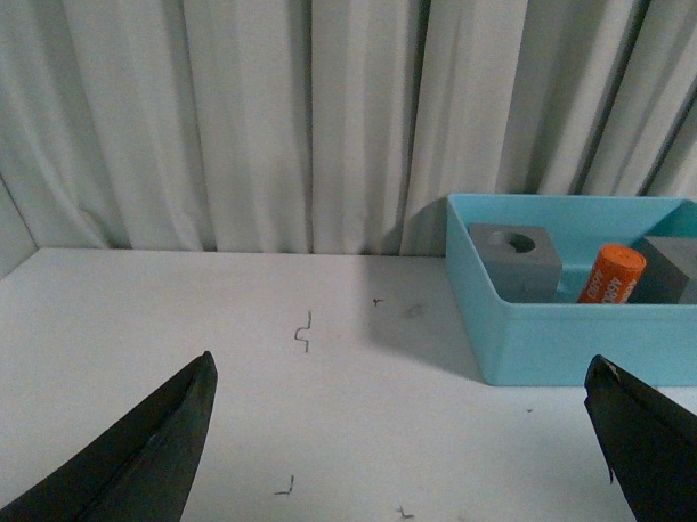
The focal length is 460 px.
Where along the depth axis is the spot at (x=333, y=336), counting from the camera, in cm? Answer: 49.7 centimetres
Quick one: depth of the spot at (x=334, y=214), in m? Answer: 0.599 metres
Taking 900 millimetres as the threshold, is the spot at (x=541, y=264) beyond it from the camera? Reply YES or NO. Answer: NO
